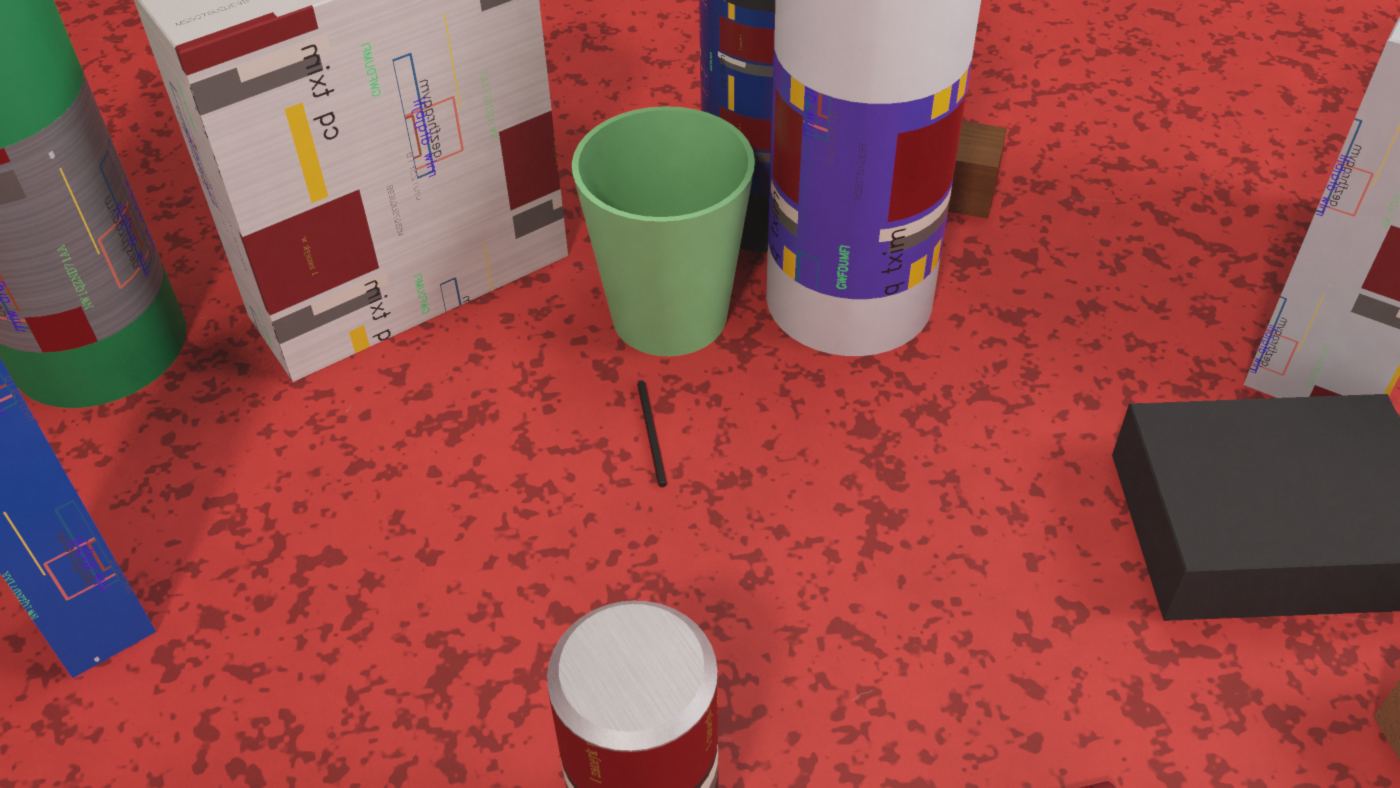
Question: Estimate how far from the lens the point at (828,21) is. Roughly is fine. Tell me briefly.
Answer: Approximately 0.56 m.

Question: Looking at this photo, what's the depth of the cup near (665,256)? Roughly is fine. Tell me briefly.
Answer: Looks like 0.63 m.

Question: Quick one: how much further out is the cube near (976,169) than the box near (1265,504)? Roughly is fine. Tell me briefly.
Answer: Estimated 0.16 m.

